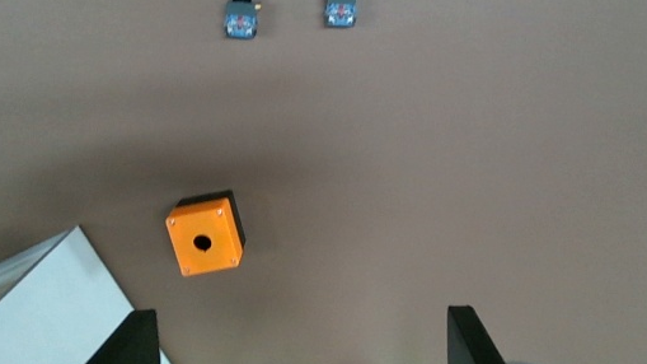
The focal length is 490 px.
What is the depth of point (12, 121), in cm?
61.3
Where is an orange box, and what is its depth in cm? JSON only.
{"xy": [204, 227], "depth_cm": 59.1}
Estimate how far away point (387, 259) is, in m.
0.676
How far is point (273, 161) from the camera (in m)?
0.635
